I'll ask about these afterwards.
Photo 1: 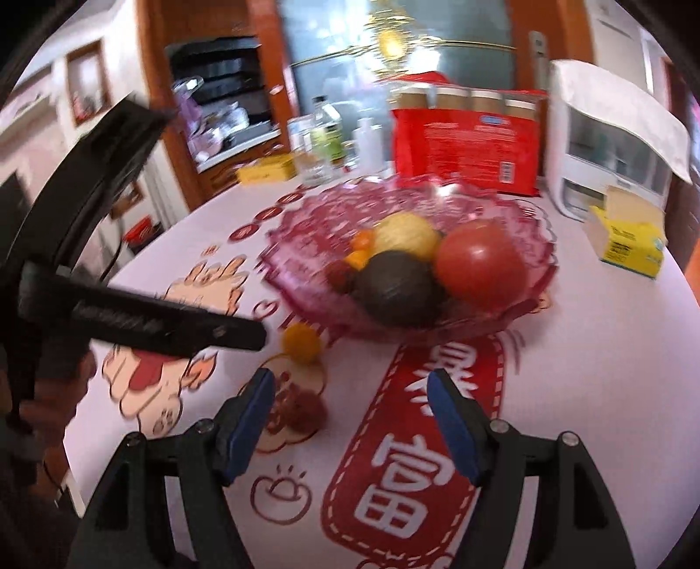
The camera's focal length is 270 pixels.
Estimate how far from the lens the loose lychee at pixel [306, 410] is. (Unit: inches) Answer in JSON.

{"result_in": 6.6}

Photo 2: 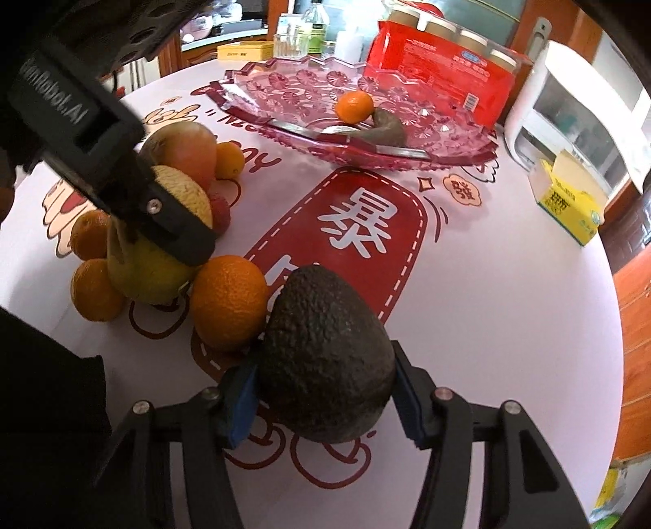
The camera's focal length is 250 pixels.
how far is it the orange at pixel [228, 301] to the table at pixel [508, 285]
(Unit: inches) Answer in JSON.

{"result_in": 8.5}

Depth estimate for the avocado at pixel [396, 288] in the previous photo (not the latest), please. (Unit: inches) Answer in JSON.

{"result_in": 6.6}

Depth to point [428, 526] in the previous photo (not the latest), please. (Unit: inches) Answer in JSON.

{"result_in": 4.7}

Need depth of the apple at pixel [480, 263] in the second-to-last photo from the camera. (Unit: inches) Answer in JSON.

{"result_in": 5.9}

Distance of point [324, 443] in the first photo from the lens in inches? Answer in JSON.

{"result_in": 6.8}

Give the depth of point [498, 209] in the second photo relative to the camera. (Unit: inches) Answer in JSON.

{"result_in": 9.0}

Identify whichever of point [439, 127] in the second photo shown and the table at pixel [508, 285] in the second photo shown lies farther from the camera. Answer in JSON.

{"result": "point [439, 127] in the second photo shown"}

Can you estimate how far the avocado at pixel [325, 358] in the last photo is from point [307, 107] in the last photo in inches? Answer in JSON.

{"result_in": 11.6}

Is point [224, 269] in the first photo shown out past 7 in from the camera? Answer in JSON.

{"result": true}

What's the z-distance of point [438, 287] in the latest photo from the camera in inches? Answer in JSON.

{"result_in": 6.4}

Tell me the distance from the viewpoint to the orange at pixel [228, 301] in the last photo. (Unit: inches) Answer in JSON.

{"result_in": 3.9}

